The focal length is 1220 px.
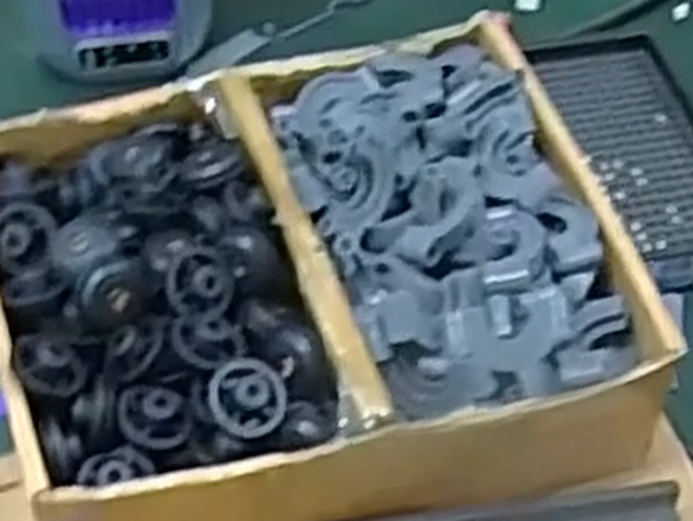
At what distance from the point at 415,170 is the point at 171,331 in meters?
0.103

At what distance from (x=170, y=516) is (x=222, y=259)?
0.086 m

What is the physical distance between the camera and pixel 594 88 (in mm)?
542

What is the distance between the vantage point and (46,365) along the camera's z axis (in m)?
0.357

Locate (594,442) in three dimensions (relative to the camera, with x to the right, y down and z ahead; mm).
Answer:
(84, 62, 412)

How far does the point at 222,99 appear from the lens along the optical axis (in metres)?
0.445

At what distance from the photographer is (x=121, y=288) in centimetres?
37.5

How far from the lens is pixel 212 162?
41.8 centimetres

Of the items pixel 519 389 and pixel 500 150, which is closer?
pixel 519 389

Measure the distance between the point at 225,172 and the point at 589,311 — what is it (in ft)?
0.426

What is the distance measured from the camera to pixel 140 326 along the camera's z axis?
0.374m

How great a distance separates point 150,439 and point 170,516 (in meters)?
0.045

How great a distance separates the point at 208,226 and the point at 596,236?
0.418 feet

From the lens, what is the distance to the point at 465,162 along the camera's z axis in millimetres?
412

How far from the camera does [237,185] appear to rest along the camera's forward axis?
1.330 feet

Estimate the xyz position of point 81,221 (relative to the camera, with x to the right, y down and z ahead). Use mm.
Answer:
(-87, -13, 400)

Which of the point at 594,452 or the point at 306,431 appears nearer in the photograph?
the point at 306,431

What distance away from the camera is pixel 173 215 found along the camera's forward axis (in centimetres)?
40.2

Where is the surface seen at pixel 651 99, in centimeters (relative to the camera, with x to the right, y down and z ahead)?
(13.3, -6.9, 53.6)

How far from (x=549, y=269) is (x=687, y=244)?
0.375 ft
